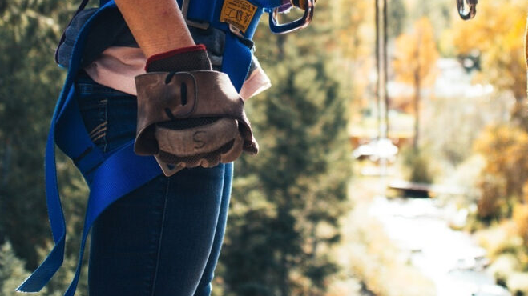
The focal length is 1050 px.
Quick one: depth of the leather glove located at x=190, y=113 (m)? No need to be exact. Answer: about 1.22 metres
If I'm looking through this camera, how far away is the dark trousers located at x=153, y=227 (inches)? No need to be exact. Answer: about 50 inches
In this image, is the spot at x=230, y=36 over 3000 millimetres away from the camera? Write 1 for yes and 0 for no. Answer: 0
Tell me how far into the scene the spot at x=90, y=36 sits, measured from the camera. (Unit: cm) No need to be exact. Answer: about 132 centimetres
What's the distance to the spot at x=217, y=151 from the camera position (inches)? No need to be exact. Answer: about 48 inches
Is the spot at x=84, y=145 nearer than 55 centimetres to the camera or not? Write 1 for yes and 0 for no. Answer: 0
